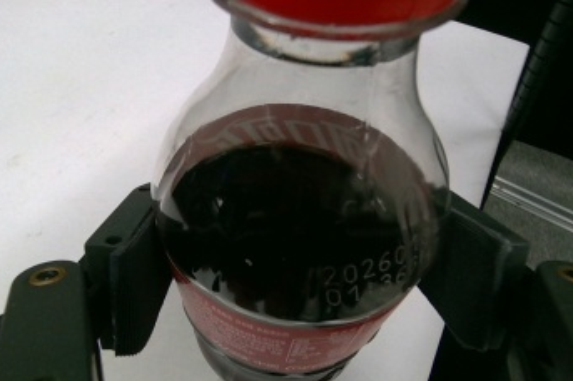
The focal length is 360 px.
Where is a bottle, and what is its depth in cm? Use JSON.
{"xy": [299, 187], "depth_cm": 6.6}
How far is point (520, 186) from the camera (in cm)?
109.8
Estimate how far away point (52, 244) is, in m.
0.207
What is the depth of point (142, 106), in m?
0.281
